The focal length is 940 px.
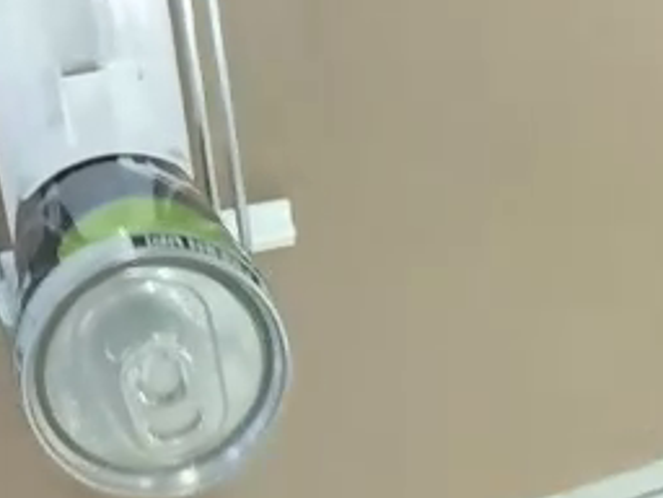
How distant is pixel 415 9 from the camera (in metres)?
0.331

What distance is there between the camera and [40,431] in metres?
0.178

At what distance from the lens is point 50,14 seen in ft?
0.930

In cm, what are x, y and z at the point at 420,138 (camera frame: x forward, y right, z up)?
(34.7, 3.4, 4.1)

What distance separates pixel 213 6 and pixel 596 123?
16.1cm

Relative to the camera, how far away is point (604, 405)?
1.354 ft

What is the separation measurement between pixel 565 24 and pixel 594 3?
0.050ft

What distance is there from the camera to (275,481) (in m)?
0.374

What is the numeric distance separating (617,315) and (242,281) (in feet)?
0.860

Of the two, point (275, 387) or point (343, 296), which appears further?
point (343, 296)

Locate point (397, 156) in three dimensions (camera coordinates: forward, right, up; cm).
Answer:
(34.6, 2.5, 3.4)

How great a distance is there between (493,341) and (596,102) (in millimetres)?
105

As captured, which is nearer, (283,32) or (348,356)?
(283,32)

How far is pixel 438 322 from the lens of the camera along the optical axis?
37.3 cm

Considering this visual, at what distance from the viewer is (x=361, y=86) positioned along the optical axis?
13.15 inches

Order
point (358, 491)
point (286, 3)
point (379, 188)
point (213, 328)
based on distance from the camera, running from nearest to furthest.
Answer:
point (213, 328) → point (286, 3) → point (379, 188) → point (358, 491)

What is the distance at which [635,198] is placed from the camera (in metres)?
0.384
